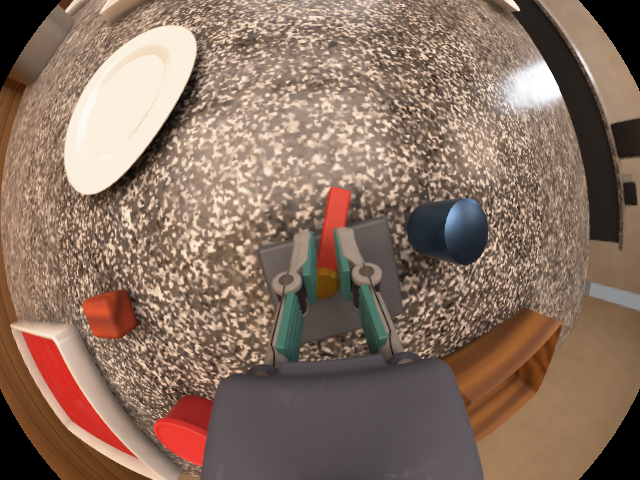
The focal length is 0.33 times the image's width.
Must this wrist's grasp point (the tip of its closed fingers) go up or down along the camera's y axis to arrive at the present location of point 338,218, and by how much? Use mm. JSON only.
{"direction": "up", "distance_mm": 28}

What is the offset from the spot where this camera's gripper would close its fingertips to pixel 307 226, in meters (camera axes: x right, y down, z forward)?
(-0.015, -0.023, 0.054)

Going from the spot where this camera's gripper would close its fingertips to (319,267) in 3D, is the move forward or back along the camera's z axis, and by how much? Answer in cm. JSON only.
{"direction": "forward", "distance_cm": 3.1}

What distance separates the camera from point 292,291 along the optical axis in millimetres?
97

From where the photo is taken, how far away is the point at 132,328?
0.162m

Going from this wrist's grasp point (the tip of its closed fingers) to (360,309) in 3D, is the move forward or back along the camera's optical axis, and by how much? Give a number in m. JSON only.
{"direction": "back", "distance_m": 0.037}

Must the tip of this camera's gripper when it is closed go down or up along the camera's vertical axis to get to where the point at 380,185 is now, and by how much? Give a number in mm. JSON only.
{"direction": "up", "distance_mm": 63}

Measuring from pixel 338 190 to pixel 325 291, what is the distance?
0.080m

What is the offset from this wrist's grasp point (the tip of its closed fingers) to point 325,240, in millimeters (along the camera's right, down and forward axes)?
(1, -11, 30)

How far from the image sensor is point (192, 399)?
7.16 inches

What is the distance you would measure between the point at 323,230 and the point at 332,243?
0.012 m

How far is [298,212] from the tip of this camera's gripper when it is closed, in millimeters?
67

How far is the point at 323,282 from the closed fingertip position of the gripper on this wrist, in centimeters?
3.4

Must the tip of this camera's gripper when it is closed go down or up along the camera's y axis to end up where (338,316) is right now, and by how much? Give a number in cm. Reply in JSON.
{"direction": "down", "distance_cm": 5.9}

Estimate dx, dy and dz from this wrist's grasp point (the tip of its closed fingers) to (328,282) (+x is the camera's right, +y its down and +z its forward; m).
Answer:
(0.003, 0.022, 0.027)

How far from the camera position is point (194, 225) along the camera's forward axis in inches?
7.05

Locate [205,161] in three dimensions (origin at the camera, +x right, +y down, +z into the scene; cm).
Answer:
(-11.0, -7.6, 17.5)

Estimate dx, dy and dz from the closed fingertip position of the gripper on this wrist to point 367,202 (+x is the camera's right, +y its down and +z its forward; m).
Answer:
(0.041, -0.046, 0.057)

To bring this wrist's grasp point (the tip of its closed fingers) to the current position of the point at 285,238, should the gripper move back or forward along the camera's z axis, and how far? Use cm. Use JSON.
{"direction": "forward", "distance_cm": 5.3}
